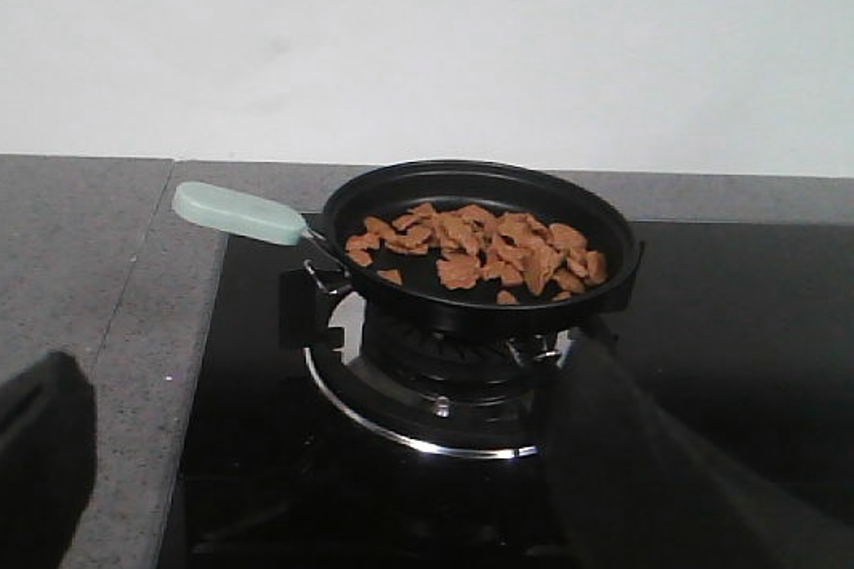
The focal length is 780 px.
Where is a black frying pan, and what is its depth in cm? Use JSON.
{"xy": [382, 193], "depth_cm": 47.7}
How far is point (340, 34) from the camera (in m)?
0.643
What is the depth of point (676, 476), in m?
0.085
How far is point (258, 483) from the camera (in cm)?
37.2
